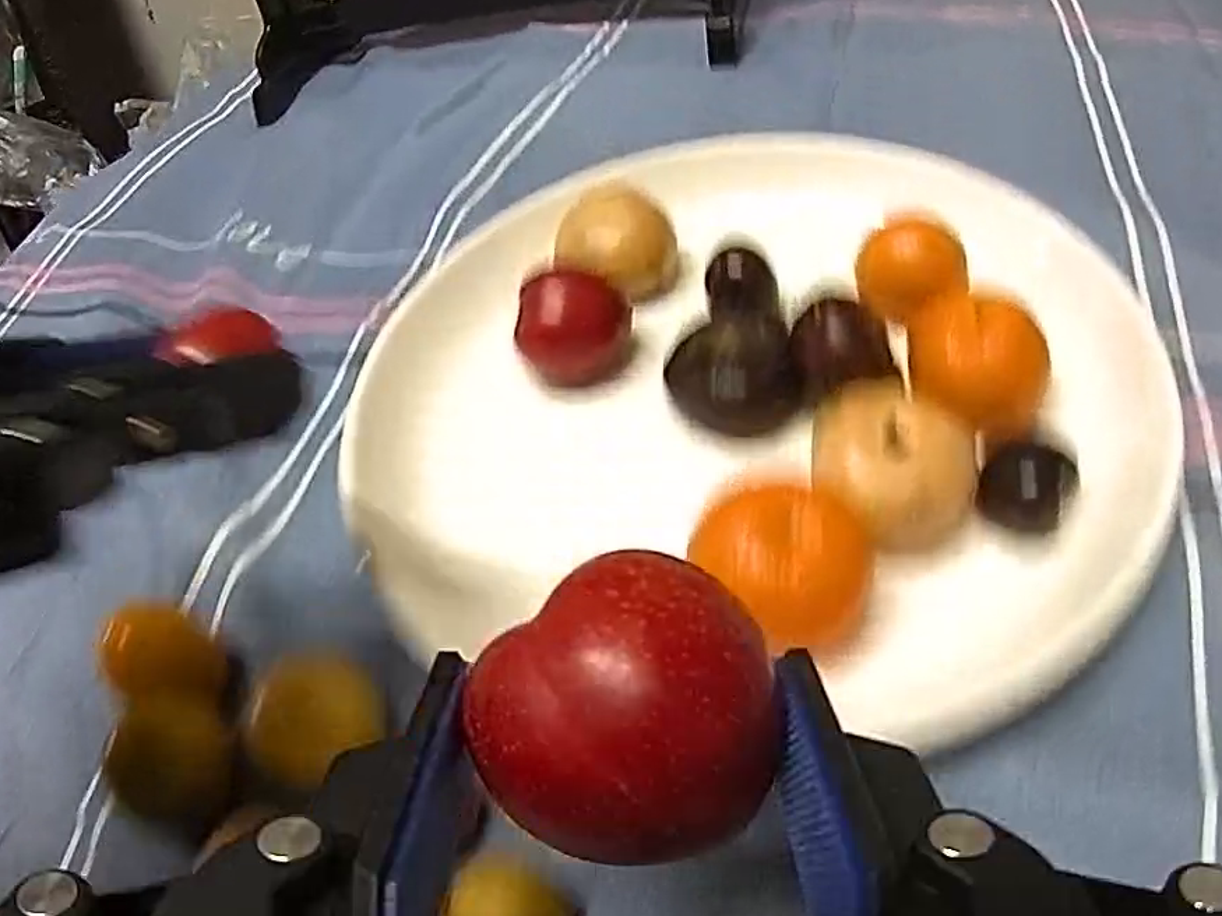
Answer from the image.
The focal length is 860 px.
Input: I'd like to know the width of the big red fruit at (x=620, y=726). Report lengths in m. Just the number.
Output: 0.040
Input: I'm trying to figure out if the big red fruit at (x=620, y=726) or the orange fruit at (x=791, y=549) is closer to the camera. Which?
Output: big red fruit
Input: Report the point-to-point distance between the big red fruit at (x=620, y=726) and the white plate at (x=481, y=481). Report lengths in m. Just the number.
Output: 0.183
